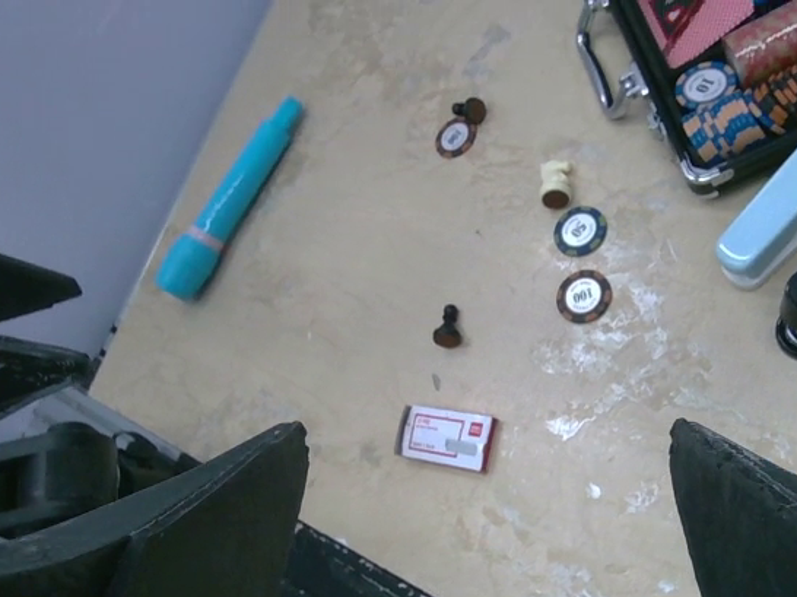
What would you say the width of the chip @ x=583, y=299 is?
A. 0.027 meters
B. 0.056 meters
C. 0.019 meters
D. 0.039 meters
D.
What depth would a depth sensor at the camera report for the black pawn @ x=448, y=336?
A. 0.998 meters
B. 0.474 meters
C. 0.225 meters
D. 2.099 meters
B.
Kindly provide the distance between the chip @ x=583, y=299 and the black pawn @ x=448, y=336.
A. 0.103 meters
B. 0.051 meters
A.
